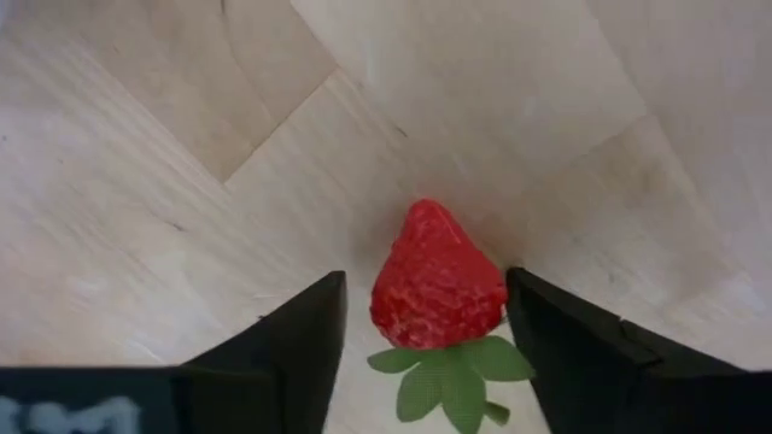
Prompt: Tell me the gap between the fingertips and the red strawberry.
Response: 2.0 cm

